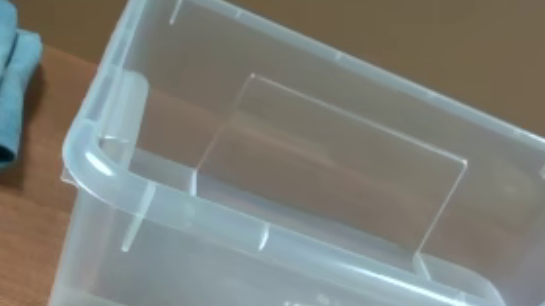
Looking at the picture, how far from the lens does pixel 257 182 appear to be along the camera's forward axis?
50.4cm

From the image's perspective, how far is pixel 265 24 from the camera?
447mm

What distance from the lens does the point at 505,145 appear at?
50.4 cm

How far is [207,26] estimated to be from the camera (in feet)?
1.435

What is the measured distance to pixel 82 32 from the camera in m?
0.580

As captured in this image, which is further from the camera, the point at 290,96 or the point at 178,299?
the point at 290,96

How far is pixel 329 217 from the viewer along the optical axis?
0.527m

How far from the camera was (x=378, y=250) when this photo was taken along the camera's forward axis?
53.0cm

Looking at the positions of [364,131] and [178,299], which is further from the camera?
[364,131]

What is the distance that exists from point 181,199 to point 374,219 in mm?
344

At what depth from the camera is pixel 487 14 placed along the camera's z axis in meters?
0.585

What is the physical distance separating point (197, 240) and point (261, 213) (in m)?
0.277

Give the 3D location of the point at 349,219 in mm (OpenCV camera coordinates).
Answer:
(62, 55, 530)

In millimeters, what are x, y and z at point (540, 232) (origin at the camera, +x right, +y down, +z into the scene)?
(215, 65, 531)

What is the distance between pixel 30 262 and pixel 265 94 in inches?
8.22

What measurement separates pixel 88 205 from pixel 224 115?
10.30 inches

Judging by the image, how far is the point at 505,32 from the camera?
59.3cm

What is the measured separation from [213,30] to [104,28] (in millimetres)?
184

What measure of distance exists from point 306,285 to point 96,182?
85mm

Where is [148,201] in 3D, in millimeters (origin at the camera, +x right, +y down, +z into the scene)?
(-41, 16, 205)
